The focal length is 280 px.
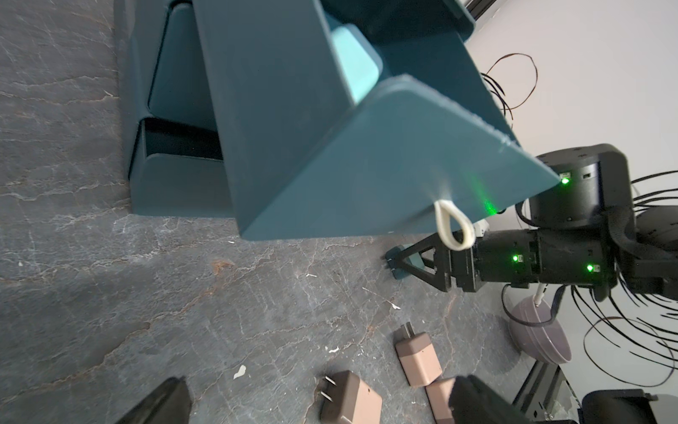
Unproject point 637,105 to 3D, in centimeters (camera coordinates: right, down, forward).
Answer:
(55.2, -18.3, 57.8)

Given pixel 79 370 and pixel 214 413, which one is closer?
pixel 79 370

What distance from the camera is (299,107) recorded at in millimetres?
71

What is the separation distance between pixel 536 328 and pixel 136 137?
0.625m

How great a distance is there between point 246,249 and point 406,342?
0.209 meters

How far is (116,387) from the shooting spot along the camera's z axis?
15.8 centimetres

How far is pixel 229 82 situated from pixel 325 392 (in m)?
0.248

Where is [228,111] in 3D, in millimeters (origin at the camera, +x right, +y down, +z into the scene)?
(-39, -33, 98)

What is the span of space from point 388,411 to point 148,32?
352 mm

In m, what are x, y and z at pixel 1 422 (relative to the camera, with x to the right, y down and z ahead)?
(-0.168, 0.098, 0.124)

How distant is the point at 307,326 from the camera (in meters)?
0.268

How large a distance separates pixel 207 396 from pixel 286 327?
0.082m

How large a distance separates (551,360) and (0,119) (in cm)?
74.8

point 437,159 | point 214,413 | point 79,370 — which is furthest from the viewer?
point 214,413

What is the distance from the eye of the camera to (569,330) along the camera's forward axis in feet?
2.065

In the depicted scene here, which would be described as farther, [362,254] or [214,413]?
[362,254]

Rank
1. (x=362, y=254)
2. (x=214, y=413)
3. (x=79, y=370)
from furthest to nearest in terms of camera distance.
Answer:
(x=362, y=254)
(x=214, y=413)
(x=79, y=370)

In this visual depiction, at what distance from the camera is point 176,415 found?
0.083 m

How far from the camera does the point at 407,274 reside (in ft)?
1.339

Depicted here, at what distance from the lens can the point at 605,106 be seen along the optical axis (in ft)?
1.993

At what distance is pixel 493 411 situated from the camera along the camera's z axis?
0.076 metres

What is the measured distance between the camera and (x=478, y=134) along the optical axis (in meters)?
0.085

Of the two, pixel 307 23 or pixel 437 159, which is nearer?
pixel 307 23
